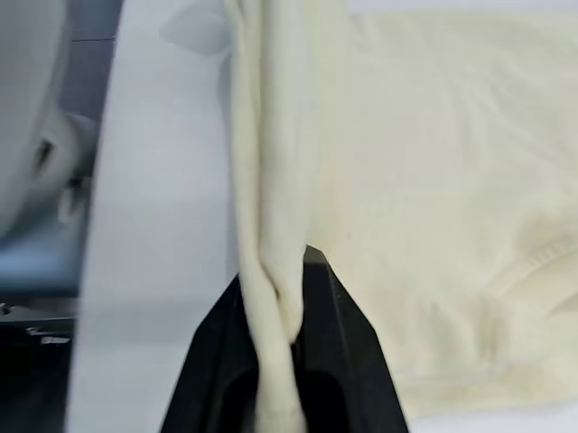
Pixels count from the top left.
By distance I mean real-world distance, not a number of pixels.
<question>Length of the straight line joining the spot at 468,140 and the spot at 381,52? Tell me briefly.</question>
<answer>7.0 cm</answer>
<question>Could you work out the distance between the spot at 443,371 and the spot at 487,176? Tell me briefly.</question>
<answer>I get 8.7 cm.</answer>
<question>Please report the distance between the lens and the spot at 468,140. Tell me briefly.</question>
<answer>13.3 cm or so.</answer>
